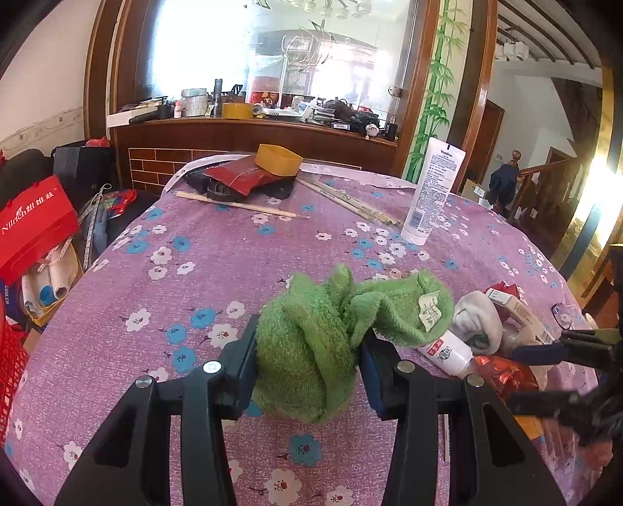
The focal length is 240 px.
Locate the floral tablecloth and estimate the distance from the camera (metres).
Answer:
[218, 265], 0.234 metres

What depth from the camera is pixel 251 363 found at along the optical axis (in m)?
0.087

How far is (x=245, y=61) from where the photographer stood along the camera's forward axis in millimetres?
666

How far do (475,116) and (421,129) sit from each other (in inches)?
9.50

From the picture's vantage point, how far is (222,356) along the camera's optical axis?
0.279 ft

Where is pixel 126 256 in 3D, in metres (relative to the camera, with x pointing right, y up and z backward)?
(-0.202, 0.003, -0.208)

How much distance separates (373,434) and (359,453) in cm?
1.7

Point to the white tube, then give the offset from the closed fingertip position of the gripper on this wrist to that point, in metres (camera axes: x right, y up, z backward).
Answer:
[430, 191], offset (0.171, 0.131, -0.168)

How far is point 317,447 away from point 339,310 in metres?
0.098

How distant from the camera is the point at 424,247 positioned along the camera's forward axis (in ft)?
1.104

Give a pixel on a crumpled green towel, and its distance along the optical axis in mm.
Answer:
(311, 343), 91 mm

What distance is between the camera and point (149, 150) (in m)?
0.729

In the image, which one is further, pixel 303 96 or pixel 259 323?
pixel 303 96

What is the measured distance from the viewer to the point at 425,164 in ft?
0.937

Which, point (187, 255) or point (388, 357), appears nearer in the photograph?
point (388, 357)

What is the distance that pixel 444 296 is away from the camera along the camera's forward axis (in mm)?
116

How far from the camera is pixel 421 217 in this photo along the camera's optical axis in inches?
12.55

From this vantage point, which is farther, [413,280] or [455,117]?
[455,117]

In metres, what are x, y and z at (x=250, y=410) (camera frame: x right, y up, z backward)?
(-0.039, -0.098, -0.131)
